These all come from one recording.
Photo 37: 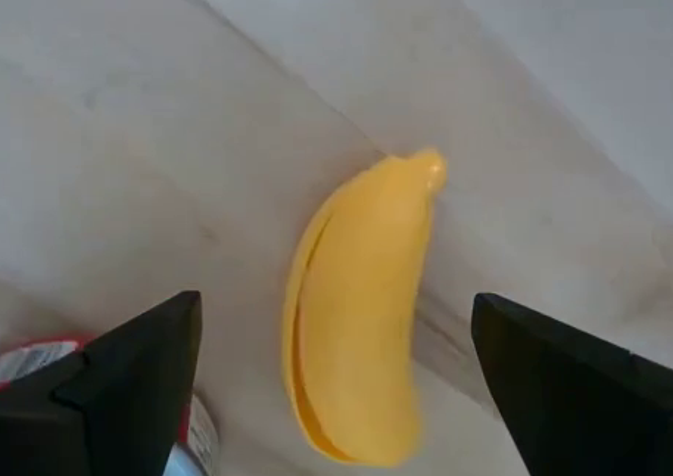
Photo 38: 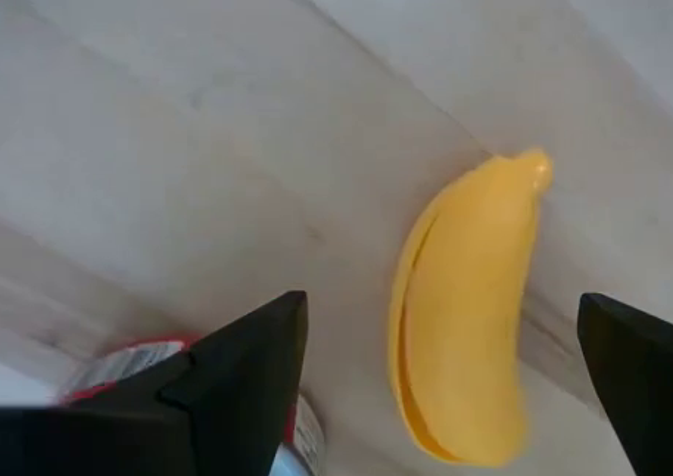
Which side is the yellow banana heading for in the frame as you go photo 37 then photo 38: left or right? right
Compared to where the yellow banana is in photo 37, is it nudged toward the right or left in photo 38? right
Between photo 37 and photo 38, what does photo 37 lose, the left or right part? left
